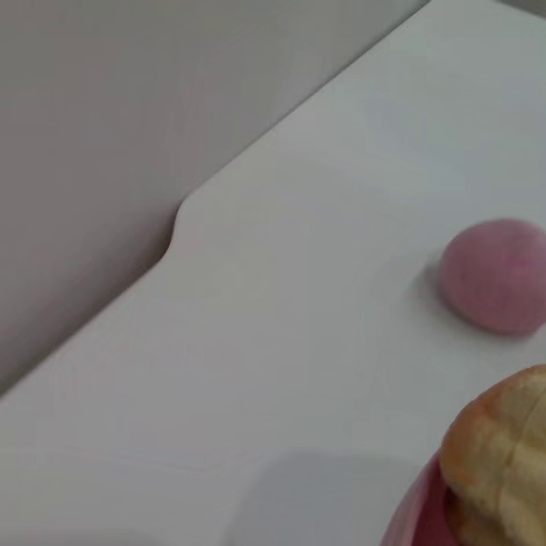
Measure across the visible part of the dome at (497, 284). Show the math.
Real span ≈ 6.2 cm
Edges: (472, 324), (537, 226)
Span in pixels = √((537 − 472)² + (324 − 226)²) = 118 px
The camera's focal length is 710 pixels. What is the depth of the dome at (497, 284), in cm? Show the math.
Distance = focal length × real span / span in pixels = 710 × 6.2 / 118 = 37.3 cm
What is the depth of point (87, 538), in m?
0.319
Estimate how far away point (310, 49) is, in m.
0.505
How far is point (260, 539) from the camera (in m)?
0.319
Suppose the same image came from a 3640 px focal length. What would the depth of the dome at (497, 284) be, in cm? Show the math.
Distance = focal length × real span / span in pixels = 3640 × 6.2 / 118 = 191.3 cm
